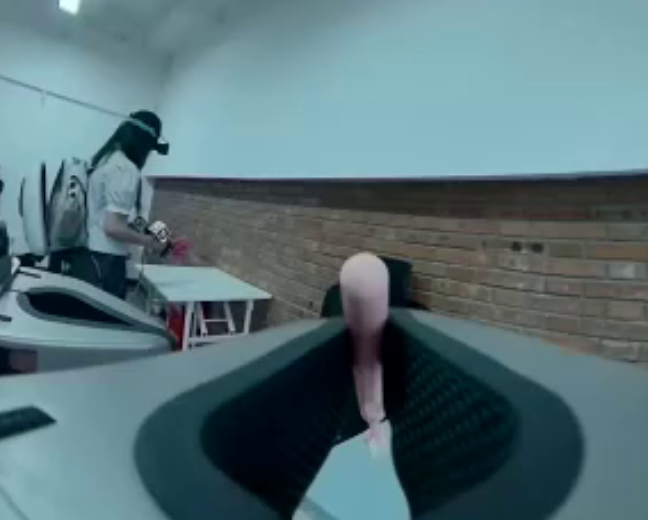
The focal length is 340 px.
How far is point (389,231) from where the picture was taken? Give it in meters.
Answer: Point (389,231) appears at a camera distance of 1.448m.
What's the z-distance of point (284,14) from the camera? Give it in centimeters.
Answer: The depth of point (284,14) is 190.4cm.
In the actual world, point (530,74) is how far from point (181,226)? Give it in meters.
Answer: The Euclidean distance from point (530,74) to point (181,226) measures 3.099m.
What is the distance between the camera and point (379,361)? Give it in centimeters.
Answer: Along the camera's viewing axis, point (379,361) is 12.0cm out.
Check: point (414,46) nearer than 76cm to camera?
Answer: no
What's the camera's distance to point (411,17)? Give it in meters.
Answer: The distance between the lens and point (411,17) is 1.157m.
